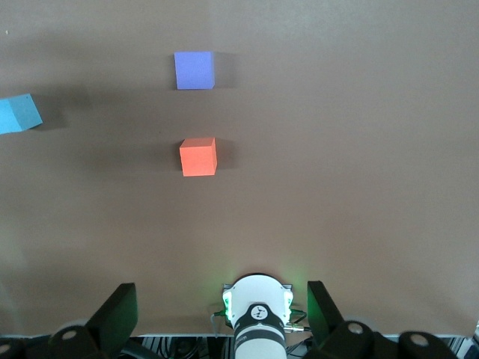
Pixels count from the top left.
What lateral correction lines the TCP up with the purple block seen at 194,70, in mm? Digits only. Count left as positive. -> 65
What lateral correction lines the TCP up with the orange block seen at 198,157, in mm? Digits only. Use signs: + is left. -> 67
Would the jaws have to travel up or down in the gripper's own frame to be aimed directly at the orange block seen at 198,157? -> up
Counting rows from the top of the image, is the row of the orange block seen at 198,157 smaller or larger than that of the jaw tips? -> smaller
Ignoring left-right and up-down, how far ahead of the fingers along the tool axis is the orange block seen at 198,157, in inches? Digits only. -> 15.9
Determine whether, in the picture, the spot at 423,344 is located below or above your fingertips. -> below
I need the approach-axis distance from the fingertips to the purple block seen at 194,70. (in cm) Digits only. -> 34.9
